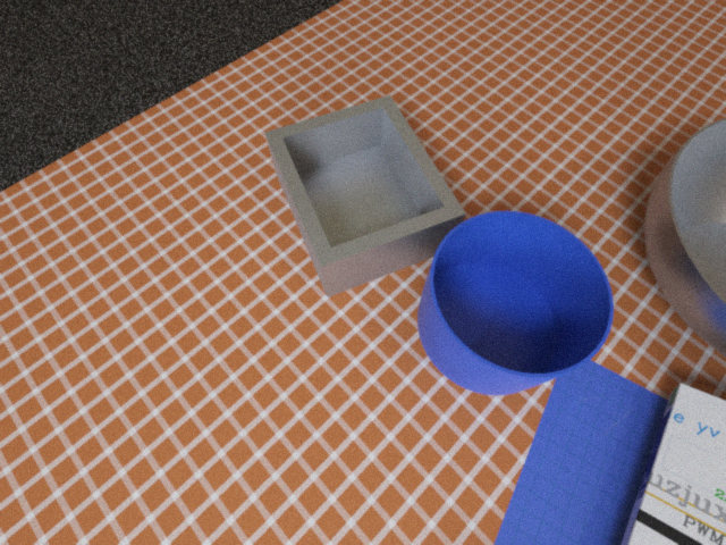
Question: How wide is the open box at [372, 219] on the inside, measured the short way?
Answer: 0.07 meters

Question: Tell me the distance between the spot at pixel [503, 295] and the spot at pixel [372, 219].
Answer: 0.09 meters

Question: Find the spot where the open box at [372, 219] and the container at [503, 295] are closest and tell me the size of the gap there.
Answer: 0.01 meters

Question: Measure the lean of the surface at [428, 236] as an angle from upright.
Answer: 0°

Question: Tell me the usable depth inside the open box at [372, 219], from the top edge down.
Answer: 0.03 meters

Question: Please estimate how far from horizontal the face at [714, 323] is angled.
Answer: 81°

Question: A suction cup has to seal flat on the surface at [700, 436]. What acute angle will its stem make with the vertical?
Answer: 20°

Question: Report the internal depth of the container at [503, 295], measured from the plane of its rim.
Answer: 0.05 meters

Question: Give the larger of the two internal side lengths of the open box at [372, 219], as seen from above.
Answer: 0.08 meters

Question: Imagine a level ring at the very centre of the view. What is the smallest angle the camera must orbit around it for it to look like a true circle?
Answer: 26°

